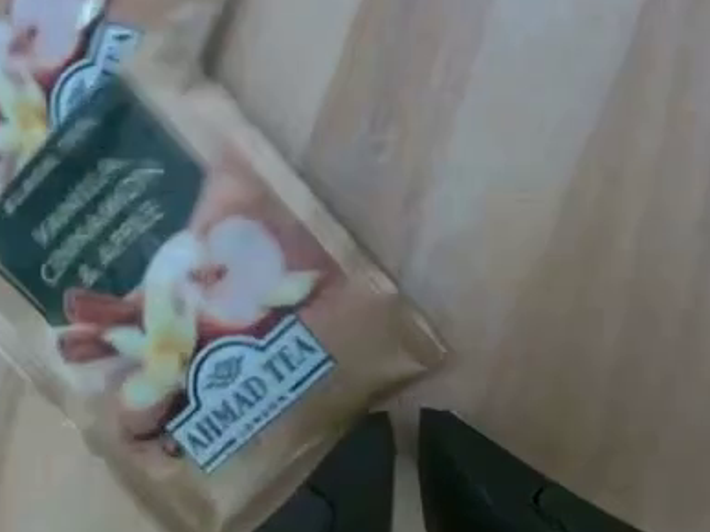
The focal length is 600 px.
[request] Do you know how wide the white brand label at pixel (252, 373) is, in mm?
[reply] 18 millimetres
